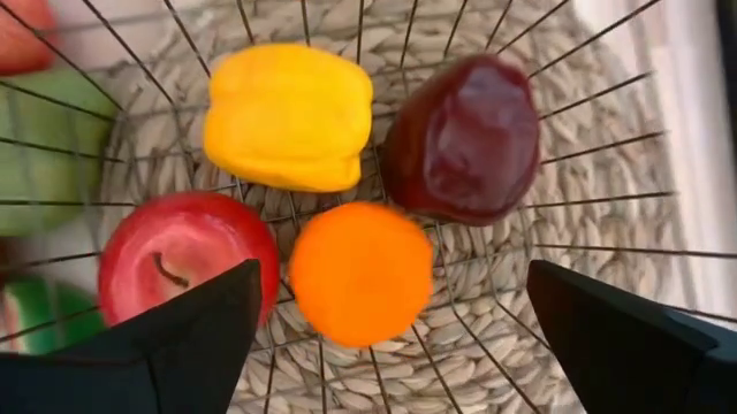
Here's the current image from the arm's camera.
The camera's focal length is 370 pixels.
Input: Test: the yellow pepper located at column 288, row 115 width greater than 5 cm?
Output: yes
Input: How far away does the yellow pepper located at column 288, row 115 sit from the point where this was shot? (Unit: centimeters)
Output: About 16.1 cm.
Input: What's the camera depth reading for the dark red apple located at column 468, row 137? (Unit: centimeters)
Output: About 16.9 cm.
